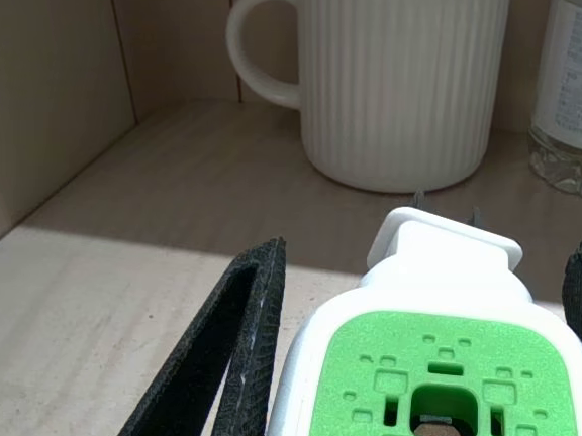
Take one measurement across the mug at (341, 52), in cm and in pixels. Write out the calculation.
Physical span ≈ 13.1 cm
Edge pixels: (226, 36), (496, 75)
Span in pixels = √((496 - 226)² + (75 - 36)²) = 273 px
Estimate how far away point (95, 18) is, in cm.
32.3
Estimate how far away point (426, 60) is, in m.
0.279
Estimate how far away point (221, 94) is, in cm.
39.6
